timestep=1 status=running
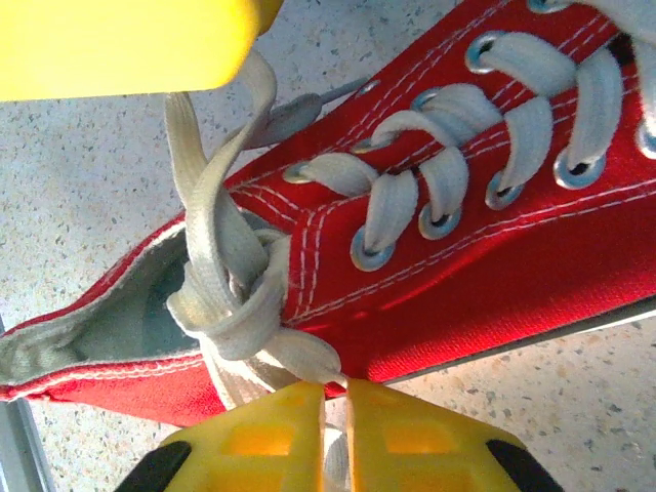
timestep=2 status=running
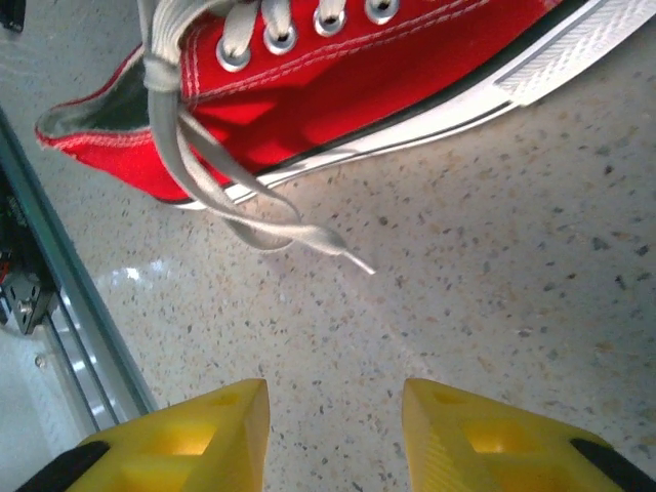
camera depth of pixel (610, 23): 92 millimetres
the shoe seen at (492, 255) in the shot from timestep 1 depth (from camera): 88 millimetres
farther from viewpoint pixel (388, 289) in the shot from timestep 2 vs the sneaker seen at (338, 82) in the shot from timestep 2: pixel (388, 289) in the shot from timestep 2
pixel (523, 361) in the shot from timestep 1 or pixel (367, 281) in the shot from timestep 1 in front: pixel (367, 281) in the shot from timestep 1
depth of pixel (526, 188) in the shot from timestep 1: 81 millimetres
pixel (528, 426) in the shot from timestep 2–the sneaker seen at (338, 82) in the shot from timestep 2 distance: 95 millimetres
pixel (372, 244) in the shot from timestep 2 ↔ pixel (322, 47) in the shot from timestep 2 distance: 76 millimetres
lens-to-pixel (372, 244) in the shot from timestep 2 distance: 159 millimetres
